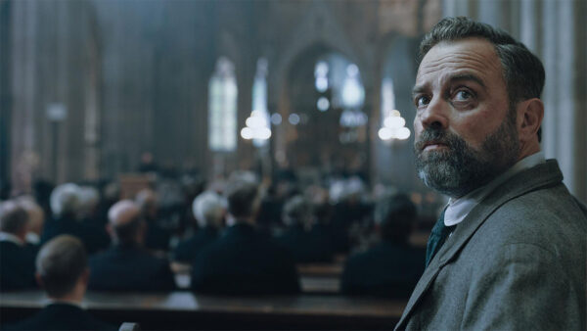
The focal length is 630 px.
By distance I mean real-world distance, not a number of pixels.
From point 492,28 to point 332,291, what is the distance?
3.06 m

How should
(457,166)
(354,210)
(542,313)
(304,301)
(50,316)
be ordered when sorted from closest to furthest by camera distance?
1. (542,313)
2. (457,166)
3. (50,316)
4. (304,301)
5. (354,210)

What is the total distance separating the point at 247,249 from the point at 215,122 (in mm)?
28308

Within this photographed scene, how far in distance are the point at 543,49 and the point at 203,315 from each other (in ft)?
14.6

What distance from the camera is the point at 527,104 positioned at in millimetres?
1686

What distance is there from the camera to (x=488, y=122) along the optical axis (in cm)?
163

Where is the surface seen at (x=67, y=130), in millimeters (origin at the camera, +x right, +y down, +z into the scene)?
(-6161, -949, 17250)

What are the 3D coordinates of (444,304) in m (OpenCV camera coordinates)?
(0.35, 0.32, 1.48)

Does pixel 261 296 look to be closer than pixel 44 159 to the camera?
Yes

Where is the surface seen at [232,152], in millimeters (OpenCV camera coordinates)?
(-3032, -655, 31312)

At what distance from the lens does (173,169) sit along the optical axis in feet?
56.9

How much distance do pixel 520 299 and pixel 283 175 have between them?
18.7m

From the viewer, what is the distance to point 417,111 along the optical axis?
184 cm

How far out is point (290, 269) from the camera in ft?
14.1

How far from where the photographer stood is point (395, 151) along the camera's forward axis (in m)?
27.5

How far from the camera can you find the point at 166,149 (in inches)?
842

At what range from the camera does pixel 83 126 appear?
17.8 metres

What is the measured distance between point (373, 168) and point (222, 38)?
10.3 metres

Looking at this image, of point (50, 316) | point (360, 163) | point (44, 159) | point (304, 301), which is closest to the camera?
point (50, 316)

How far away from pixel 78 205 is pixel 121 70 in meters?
13.6

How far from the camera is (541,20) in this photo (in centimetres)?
648

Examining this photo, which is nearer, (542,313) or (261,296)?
(542,313)

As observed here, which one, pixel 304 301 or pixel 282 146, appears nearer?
pixel 304 301
